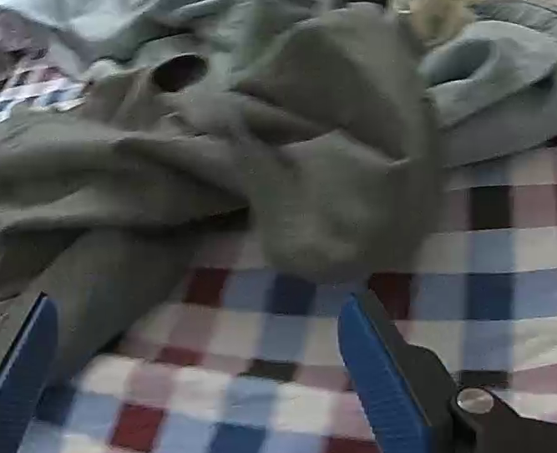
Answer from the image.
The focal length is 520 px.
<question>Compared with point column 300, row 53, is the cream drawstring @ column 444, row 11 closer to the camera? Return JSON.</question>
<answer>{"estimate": false}</answer>
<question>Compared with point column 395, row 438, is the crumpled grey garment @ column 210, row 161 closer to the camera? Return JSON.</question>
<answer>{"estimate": false}</answer>
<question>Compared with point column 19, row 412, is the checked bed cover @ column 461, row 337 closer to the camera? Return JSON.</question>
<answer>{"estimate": false}</answer>
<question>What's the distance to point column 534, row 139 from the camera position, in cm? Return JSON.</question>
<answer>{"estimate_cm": 25.1}</answer>
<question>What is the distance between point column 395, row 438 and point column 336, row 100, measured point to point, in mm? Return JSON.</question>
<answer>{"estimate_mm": 174}</answer>
